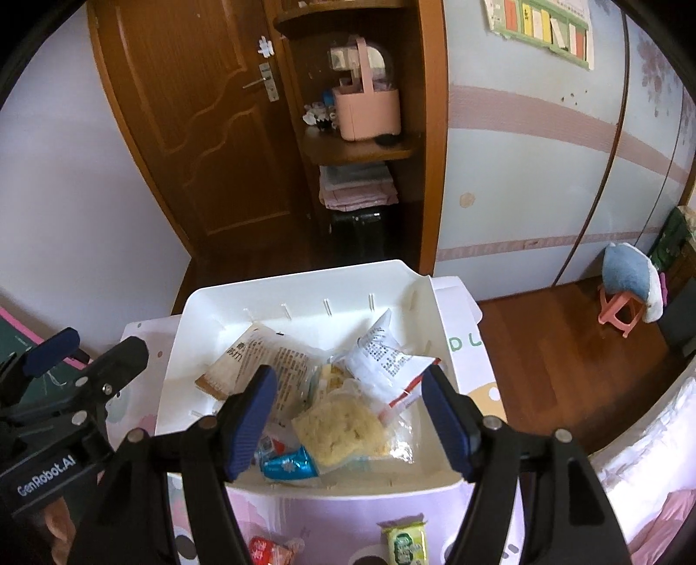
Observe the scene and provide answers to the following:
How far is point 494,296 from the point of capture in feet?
3.61

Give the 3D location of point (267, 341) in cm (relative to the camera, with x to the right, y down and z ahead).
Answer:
(-9.2, 4.8, 28.9)

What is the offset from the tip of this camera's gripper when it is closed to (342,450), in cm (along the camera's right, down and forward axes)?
(-0.7, 10.2, 8.6)

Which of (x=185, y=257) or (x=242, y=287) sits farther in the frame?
(x=185, y=257)

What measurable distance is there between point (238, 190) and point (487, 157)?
3.801ft

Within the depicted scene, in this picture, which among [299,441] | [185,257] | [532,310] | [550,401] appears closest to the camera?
[299,441]

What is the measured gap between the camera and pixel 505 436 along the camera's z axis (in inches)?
2.54

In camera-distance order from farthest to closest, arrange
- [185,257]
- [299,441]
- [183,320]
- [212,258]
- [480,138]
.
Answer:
[212,258] → [185,257] → [480,138] → [183,320] → [299,441]

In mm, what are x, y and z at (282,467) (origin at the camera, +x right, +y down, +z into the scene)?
(-66, 170, 223)

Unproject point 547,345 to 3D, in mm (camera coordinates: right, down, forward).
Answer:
(894, 208, 938)

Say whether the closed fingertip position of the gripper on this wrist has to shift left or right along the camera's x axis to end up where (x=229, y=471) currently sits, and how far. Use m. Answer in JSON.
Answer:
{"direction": "left", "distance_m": 0.036}

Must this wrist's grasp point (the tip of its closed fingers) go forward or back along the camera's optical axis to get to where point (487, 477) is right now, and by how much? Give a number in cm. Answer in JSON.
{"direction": "back", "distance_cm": 7.8}

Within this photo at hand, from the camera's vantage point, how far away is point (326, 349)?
34.4 centimetres

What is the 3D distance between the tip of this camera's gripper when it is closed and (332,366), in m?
0.18

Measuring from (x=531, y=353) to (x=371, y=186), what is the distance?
0.96 m

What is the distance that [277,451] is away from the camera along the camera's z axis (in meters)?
0.24

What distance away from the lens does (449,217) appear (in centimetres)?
72.6

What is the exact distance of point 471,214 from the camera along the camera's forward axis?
72.2cm

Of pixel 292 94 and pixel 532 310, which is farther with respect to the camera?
pixel 532 310

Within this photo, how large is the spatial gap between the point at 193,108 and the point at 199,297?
1104mm

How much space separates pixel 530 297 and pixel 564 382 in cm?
45.6

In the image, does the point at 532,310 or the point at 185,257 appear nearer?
the point at 532,310

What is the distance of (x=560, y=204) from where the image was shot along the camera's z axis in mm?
685

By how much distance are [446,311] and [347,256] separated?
0.82 meters

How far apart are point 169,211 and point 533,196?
67.43 inches

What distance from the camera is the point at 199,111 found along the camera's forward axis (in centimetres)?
83.0

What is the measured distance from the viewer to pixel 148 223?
3.484ft
